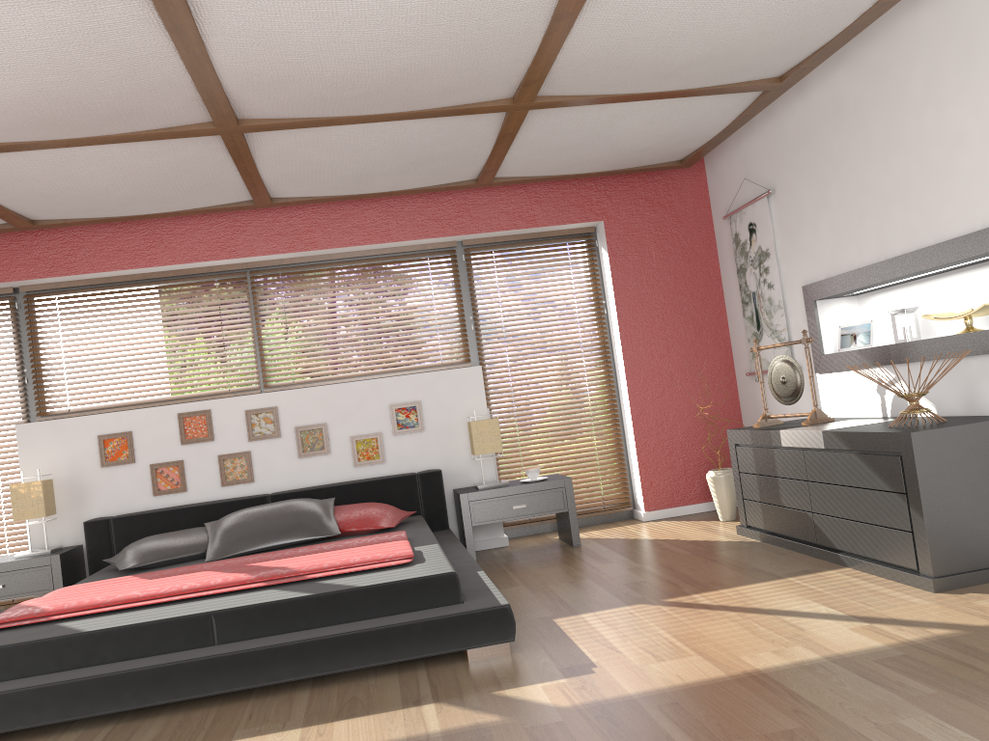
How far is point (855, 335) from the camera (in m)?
4.702
